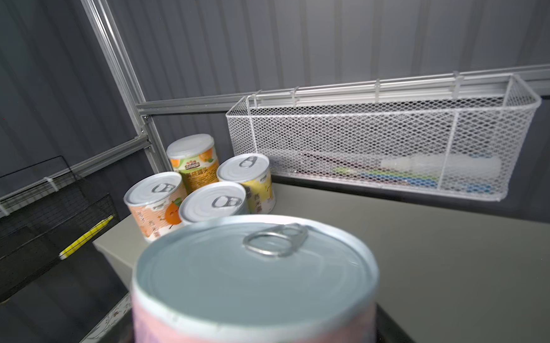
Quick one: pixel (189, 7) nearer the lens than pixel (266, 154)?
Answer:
no
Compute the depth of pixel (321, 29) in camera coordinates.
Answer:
0.364 metres
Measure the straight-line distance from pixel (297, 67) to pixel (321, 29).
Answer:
0.069 metres
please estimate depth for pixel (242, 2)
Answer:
0.392 metres
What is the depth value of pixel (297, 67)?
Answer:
0.408 metres
